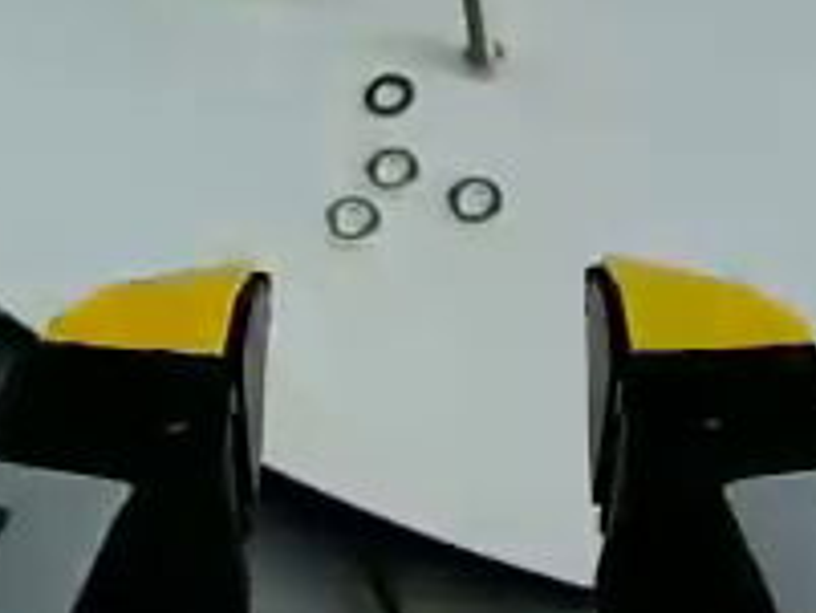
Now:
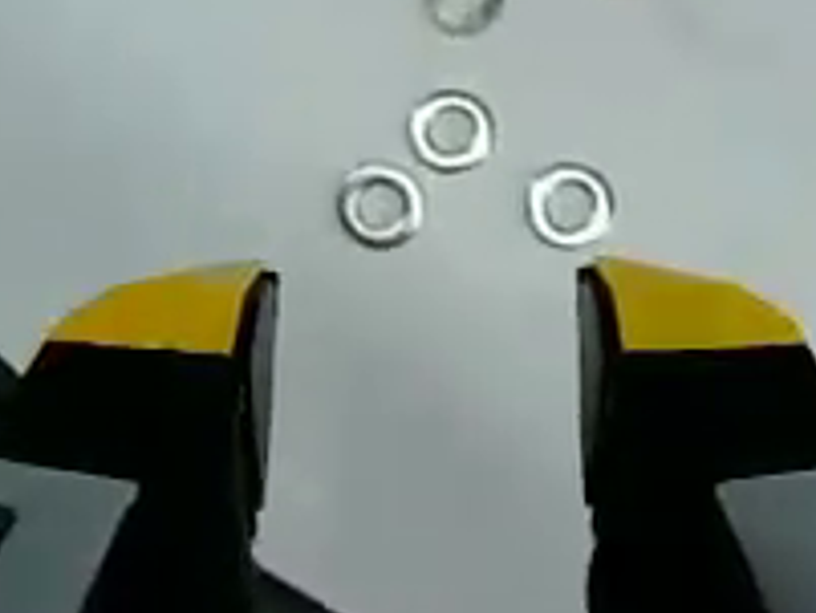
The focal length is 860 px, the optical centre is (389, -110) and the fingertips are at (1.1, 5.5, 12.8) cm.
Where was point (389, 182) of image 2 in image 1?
[355, 200]
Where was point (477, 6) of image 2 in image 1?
[399, 98]
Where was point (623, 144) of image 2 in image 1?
[506, 160]
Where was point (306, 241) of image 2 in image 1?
[295, 249]
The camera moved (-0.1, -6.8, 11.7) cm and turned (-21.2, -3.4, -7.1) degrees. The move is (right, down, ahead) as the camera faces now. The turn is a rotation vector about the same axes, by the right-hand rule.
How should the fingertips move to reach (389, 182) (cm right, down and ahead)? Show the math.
In image 1: (355, 200)
Lens distortion: small
Without the rotation = (355, 200) rotated by (21.2, 3.4, 7.1) degrees = (390, -133)
Parallax in y = -133 - 182 = -315 px
Pixels from centre = -133 - (-110) = -23 px
Depth = (focal length * move down - pixels from centre * move ahead) / parallax = (860 * (-6.8) - (-23) * 11.7) / (-315) = (-5848 - (-269.1)) / (-315) = -5578.9 / (-315) = 17.7 cm
Right of the camera: about 0.0 cm
Down from the camera: about 6.3 cm
Offset = (right, down, depth) - fingertips = (0.0, 6.3, 17.7) - (1.1, 5.5, 12.8) = (-1.1, 0.8, 4.9) cm
If I closed now, would that point be between the fingertips? no
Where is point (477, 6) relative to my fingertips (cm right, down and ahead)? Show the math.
In image 1: (399, 98)
Lens distortion: small
Without the rotation = (399, 98) rotated by (21.2, 3.4, 7.1) degrees = (444, -221)
Parallax in y = -221 - 6 = -227 px
Pixels from centre = -221 - (-110) = -111 px
Depth = (focal length * move down - pixels from centre * move ahead) / parallax = (860 * (-6.8) - (-111) * 11.7) / (-227) = (-5848 - (-1298.7)) / (-227) = -4549.3 / (-227) = 20.0 cm
Right of the camera = (x - centre x) * depth / focal length = (477 - 389) * 20.0 / 860 = 2.0 cm
Down from the camera = (y - centre y) * depth / focal length = (6 - (-110)) * 20.0 / 860 = 2.7 cm
Offset = (right, down, depth) - fingertips = (2.0, 2.7, 20.0) - (1.1, 5.5, 12.8) = (0.9, -2.8, 7.2) cm
If I closed now, would that point be between the fingertips? no
